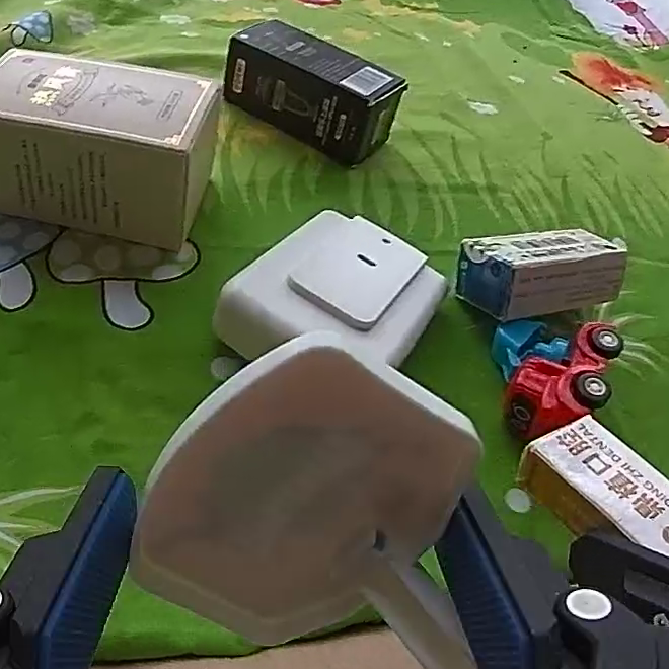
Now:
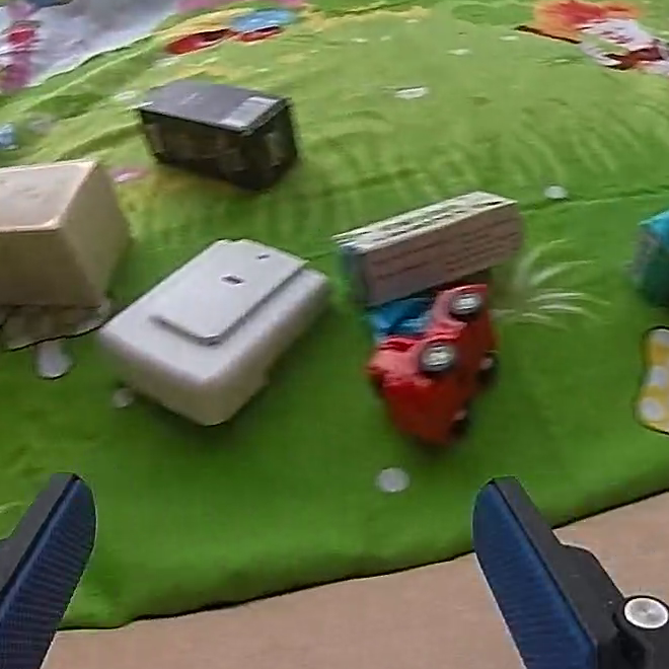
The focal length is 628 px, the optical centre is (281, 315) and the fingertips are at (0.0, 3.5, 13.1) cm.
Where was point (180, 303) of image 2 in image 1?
[316, 274]
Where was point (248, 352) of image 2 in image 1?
[398, 346]
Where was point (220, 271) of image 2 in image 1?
[347, 246]
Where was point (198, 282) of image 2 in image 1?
[327, 253]
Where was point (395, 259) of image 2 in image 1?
[536, 280]
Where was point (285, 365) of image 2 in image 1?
[404, 363]
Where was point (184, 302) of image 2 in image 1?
[321, 274]
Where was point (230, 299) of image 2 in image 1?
[370, 282]
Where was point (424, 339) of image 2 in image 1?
[572, 366]
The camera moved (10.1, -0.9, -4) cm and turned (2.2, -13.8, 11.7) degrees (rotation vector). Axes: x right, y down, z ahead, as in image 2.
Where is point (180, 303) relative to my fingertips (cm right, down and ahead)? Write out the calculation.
Match in image 1: (316, 274)
Lens distortion: small
With the camera's turn undone = (316, 274) rotated by (-2.2, 13.8, -11.7) degrees = (464, 275)
Parallax in x = 464 - 180 = 284 px
Pixels from centre = 464 - 281 = 183 px
Depth = (focal length * move right - pixels from centre * move ahead) / parallax = (628 * 10.1 - 183 * (-4)) / 284 = (6342.8 - (-732)) / 284 = 7074.8 / 284 = 24.9 cm
Right of the camera = (x - centre x) * depth / focal length = (180 - 281) * 24.9 / 628 = -4.0 cm
Down from the camera = (y - centre y) * depth / focal length = (303 - 315) * 24.9 / 628 = -0.5 cm
From the fingertips = (right, down, depth) - fingertips = (-4.0, -0.5, 24.9) - (0.0, 3.5, 13.1) = (-4.0, -4.0, 11.8) cm
Would the fingertips close on that exact spot? no
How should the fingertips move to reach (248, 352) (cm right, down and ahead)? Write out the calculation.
Match in image 1: (398, 346)
Lens distortion: small
With the camera's turn undone = (398, 346) rotated by (-2.2, 13.8, -11.7) degrees = (572, 331)
Parallax in x = 572 - 248 = 324 px
Pixels from centre = 572 - 281 = 291 px
Depth = (focal length * move right - pixels from centre * move ahead) / parallax = (628 * 10.1 - 291 * (-4)) / 324 = (6342.8 - (-1164)) / 324 = 7506.8 / 324 = 23.2 cm
Right of the camera = (x - centre x) * depth / focal length = (248 - 281) * 23.2 / 628 = -1.2 cm
Down from the camera = (y - centre y) * depth / focal length = (352 - 315) * 23.2 / 628 = 1.4 cm
From the fingertips = (right, down, depth) - fingertips = (-1.2, 1.4, 23.2) - (0.0, 3.5, 13.1) = (-1.2, -2.1, 10.1) cm
Would the fingertips close on that exact spot? no
